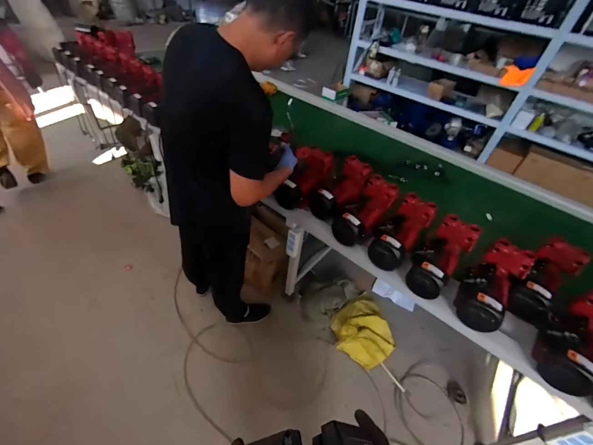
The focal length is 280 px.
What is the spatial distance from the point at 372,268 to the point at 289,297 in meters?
0.74

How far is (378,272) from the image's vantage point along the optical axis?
1.05 meters

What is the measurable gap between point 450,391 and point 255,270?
3.721 ft

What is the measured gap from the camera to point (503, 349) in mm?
839

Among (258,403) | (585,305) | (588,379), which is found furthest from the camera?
(258,403)

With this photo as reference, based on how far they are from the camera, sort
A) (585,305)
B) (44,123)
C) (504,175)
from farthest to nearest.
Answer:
1. (44,123)
2. (504,175)
3. (585,305)

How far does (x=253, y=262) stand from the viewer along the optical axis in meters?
1.58

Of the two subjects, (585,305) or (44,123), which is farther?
(44,123)

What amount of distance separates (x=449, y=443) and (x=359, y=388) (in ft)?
1.35

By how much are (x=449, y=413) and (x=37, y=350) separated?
2027mm

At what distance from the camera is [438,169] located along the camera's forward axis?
5.105 ft

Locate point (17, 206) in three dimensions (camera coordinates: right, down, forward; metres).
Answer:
(-1.981, -0.111, 2.014)

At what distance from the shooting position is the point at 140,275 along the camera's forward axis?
1.83m

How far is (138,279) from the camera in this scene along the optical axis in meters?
1.80

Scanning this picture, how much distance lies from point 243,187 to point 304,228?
49.4 cm

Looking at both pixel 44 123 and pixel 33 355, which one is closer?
pixel 33 355

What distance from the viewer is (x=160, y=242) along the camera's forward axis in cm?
216.5

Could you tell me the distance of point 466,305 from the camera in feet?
2.73

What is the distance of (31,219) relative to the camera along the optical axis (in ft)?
6.79

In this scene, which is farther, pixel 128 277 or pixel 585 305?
pixel 128 277

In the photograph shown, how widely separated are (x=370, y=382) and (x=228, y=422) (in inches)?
26.88

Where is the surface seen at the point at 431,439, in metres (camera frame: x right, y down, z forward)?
(0.589, 0.944, 1.238)

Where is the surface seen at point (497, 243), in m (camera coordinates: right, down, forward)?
(0.620, 0.065, 0.875)
